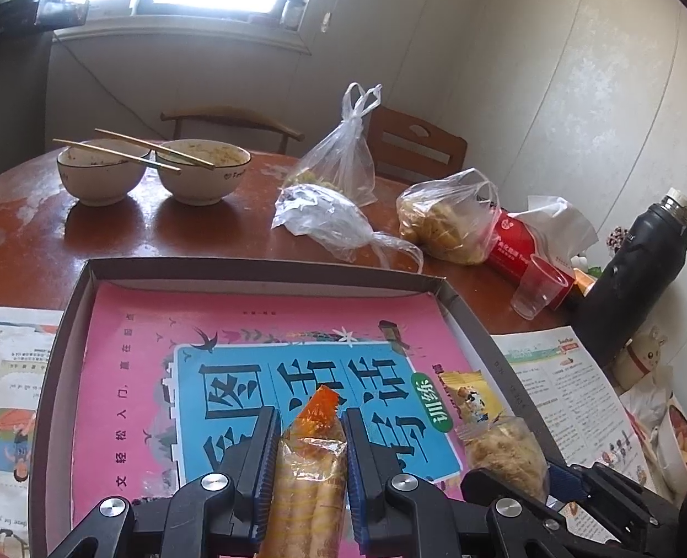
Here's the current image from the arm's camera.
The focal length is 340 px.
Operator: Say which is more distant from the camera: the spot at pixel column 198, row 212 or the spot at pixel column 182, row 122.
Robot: spot at pixel column 182, row 122
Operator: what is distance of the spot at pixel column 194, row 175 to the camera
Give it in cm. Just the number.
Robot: 32.2
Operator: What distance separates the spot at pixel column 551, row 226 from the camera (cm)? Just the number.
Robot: 46.3
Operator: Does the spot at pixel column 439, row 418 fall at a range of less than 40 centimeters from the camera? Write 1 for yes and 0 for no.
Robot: 1
